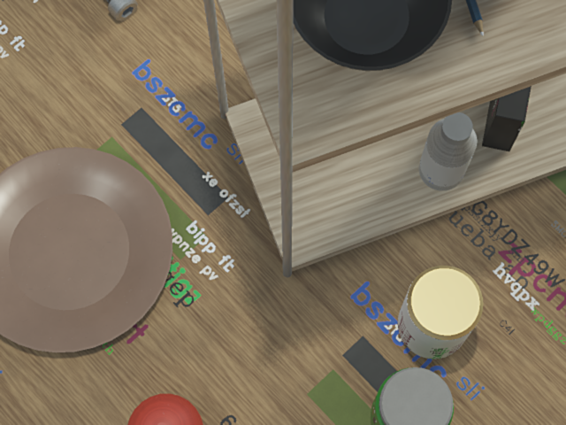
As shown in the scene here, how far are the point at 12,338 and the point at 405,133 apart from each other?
0.47 meters

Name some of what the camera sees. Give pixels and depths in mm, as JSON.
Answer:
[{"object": "can", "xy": [439, 312], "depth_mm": 1116}]

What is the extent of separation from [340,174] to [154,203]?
20.4 centimetres

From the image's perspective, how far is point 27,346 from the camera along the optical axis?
3.936 feet

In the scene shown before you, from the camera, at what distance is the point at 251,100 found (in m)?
1.28

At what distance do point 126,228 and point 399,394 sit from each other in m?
0.35

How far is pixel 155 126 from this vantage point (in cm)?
129.4

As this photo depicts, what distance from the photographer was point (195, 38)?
1326 mm

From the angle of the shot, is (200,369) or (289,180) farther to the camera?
(200,369)

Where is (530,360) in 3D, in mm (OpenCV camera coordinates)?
(259, 155, 1212)

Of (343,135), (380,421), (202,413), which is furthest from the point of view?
(202,413)

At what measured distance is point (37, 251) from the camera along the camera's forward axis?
1247 millimetres

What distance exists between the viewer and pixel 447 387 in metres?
1.11

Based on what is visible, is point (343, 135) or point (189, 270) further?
point (189, 270)

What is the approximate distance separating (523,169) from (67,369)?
53.3 centimetres

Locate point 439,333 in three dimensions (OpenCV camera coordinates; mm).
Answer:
(151, 116, 1110)

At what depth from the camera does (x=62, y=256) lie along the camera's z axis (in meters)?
1.25

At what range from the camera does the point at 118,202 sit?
1.26 meters
